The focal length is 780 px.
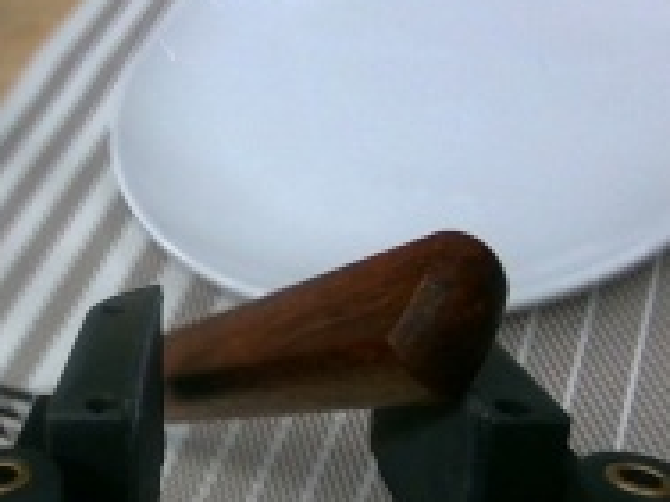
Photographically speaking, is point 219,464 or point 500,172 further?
point 500,172

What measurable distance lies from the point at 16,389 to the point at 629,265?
17.0 cm

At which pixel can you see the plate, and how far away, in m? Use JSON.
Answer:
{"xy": [457, 69], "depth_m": 0.279}

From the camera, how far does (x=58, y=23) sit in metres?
0.349

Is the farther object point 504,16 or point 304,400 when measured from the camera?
point 504,16

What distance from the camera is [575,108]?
0.847 feet

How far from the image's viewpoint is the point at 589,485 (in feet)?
0.246

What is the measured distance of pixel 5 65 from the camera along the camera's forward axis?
0.334m

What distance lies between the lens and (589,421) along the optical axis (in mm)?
194

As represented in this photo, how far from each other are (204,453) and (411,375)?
133mm

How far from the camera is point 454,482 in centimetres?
8.2

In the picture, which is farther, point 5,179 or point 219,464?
point 5,179

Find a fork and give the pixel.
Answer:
(315, 332)

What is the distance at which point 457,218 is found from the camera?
0.776 ft

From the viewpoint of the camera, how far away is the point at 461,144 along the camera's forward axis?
25.6cm

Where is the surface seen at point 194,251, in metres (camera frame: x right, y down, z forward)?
(-0.041, 0.000, 0.222)

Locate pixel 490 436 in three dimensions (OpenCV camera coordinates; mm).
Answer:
(15, 18, 77)

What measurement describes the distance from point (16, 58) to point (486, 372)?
1.027ft

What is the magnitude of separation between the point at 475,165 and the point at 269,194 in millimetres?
64
